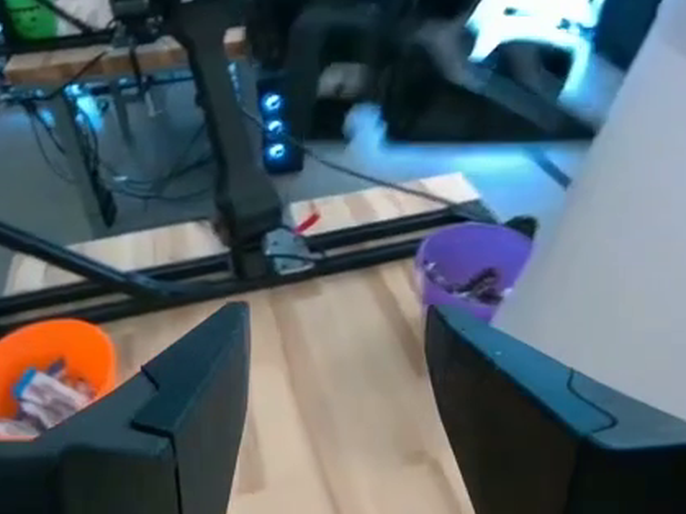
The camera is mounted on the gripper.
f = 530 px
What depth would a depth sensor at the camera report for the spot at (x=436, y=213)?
~34.0 inches
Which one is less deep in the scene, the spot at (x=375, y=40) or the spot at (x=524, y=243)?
the spot at (x=375, y=40)
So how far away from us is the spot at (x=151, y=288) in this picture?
~27.4 inches
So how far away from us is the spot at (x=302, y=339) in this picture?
~27.0 inches
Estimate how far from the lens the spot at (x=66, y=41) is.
~63.5 inches
